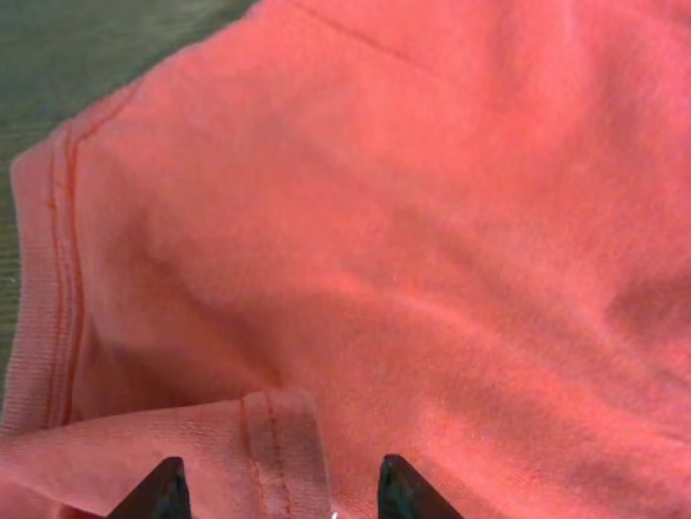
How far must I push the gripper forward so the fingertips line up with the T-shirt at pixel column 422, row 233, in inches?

around 2.0 in

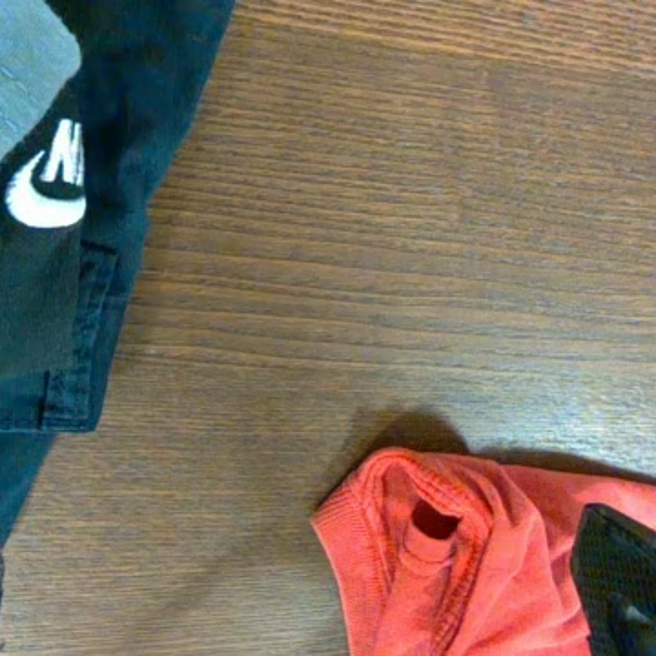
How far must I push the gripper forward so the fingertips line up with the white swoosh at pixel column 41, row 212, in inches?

around 2.2 in

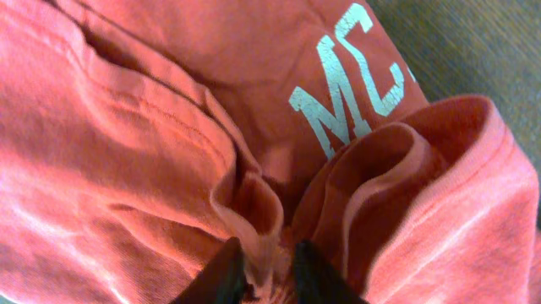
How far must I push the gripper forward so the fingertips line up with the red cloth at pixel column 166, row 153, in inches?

around 1.4 in

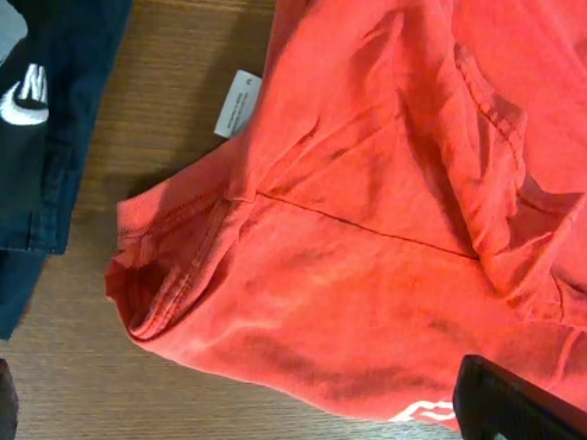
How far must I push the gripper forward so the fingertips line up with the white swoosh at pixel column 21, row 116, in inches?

around 4.1 in

